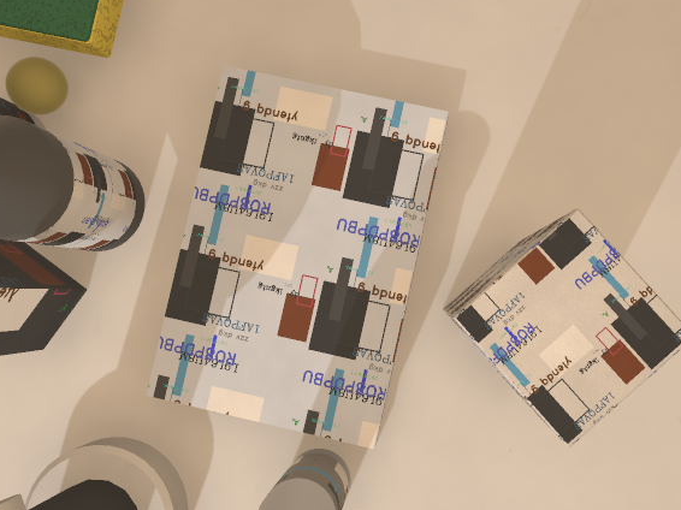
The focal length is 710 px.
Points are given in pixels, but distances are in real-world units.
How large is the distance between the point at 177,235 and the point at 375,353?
0.167 m

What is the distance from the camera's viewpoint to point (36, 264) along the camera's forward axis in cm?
50.1

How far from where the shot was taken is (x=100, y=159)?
1.541ft

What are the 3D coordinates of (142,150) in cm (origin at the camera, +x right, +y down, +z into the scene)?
(-14.2, -7.5, 52.4)

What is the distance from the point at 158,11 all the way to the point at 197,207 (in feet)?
0.500

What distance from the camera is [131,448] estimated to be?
1.604 feet

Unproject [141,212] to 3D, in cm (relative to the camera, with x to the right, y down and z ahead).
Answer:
(-14.1, -3.0, 51.7)

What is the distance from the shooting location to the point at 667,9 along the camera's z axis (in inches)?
19.10

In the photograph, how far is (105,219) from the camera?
468mm

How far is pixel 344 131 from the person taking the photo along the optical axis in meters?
0.488

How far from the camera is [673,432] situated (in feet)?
1.538

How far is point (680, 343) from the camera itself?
0.289m

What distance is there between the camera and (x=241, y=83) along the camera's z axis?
49.9 cm

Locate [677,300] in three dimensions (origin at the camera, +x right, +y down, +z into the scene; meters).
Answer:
(0.232, 0.031, 0.473)

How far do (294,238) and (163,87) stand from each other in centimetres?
15.2
